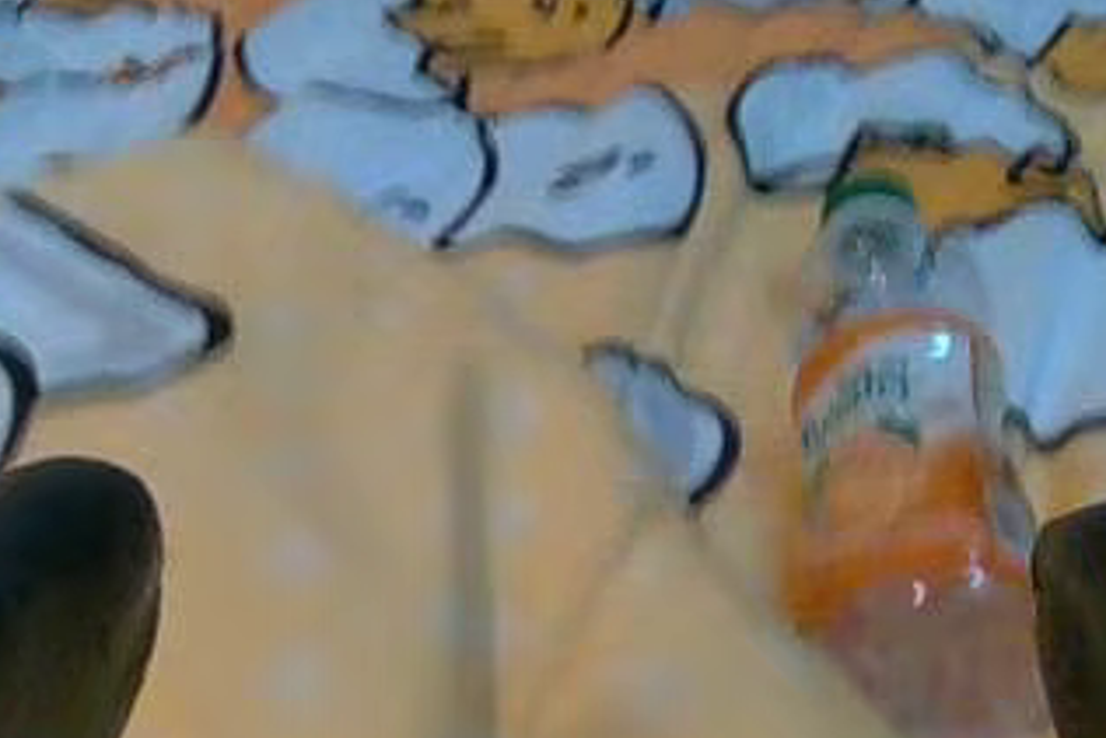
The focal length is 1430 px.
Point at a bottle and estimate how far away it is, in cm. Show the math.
Pixel: (911, 522)
Edge pixels: (801, 468), (1007, 453)
Size in pixels = √((1007 - 801)² + (468 - 453)²) = 207 px
Actual size ≈ 4.7 cm
Depth = focal length · actual size / size in pixels = 1430 · 4.7 / 207 = 32.5 cm
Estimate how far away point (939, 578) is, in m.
0.30
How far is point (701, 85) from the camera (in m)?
0.57
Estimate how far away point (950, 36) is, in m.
0.62
